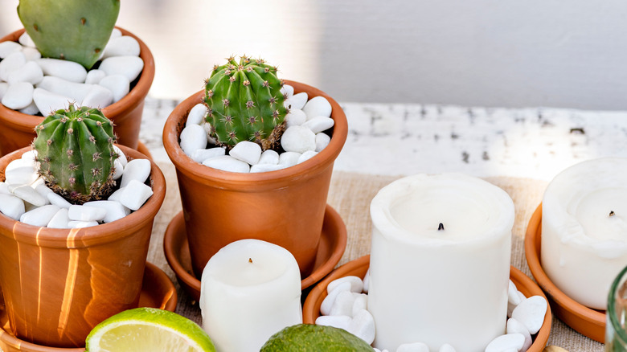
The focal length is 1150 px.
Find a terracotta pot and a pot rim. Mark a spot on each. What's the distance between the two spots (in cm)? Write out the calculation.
Terracotta pot: at (253, 195), depth: about 56.5 cm
Pot rim: at (261, 176), depth: about 55.7 cm
Offset across the image: about 1.0 cm
Depth offset = 56.5 - 55.7 = 0.8 cm
Total distance = sqrt(offset across the image^2 + depth offset^2) = sqrt(1.0^2 + 0.8^2) = 1.3 cm
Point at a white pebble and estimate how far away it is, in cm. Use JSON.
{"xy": [63, 69], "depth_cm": 62.6}
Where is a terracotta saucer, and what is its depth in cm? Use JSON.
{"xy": [319, 272], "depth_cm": 59.8}
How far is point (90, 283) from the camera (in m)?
0.55
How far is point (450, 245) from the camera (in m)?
0.52
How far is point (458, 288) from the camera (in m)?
0.54
